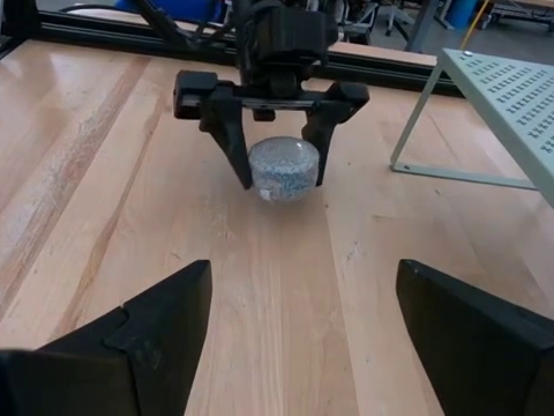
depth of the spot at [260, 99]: 32.6cm
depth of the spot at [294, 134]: 45.7cm
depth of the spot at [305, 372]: 24.4cm
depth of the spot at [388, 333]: 27.5cm
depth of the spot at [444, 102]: 59.5cm
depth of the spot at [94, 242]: 29.1cm
